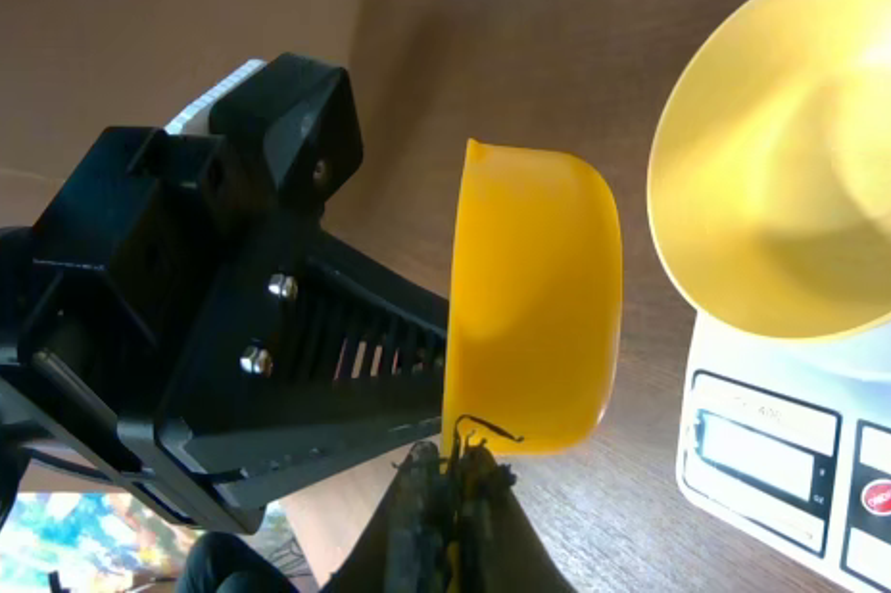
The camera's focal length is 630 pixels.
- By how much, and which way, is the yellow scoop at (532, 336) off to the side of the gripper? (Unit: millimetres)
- Close to 14 millimetres right.
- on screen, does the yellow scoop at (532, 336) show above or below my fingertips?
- In the 2D image, the yellow scoop at (532, 336) is above the fingertips.
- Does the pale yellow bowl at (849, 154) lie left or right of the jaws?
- Going by the photo, right.
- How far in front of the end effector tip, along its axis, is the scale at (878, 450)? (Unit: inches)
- 3.8 inches.
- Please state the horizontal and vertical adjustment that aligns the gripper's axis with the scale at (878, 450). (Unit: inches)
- Go 5.8 inches right and 3.3 inches down.
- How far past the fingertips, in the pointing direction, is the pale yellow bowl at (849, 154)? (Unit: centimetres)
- 14.4 centimetres along the approach axis.
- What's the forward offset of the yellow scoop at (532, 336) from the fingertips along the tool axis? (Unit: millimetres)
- Approximately 28 millimetres.
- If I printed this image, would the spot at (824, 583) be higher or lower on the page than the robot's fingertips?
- The spot at (824, 583) is lower in the image.
